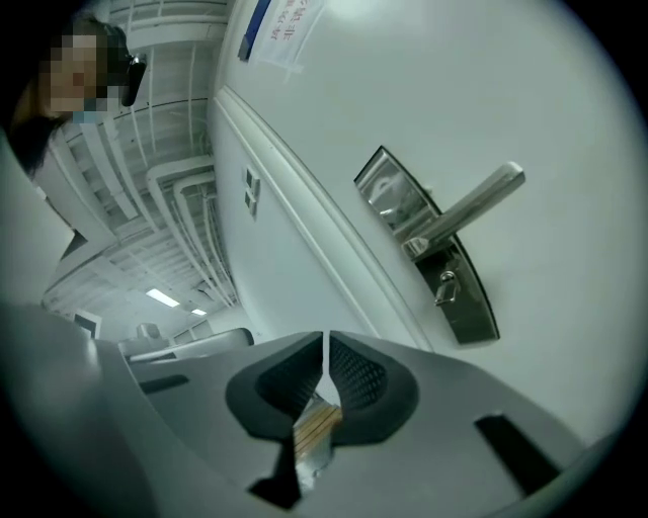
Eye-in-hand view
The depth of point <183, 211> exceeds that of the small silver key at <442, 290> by 877 millimeters.
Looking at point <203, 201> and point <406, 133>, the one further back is point <203, 201>.
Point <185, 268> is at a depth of 2126 millimeters.
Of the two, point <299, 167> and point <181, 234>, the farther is point <181, 234>.
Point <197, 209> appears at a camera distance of 1418 millimeters.
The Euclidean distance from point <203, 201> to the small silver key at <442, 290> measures 1665 millimeters.
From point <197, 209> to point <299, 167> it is 1816 millimeters.
